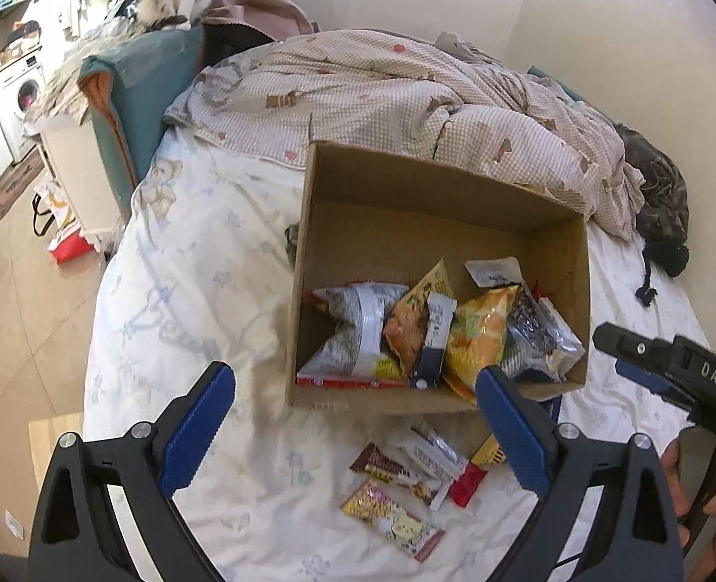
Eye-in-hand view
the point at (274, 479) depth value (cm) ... 20.8
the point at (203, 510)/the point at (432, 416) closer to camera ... point at (203, 510)
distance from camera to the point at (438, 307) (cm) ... 27.0
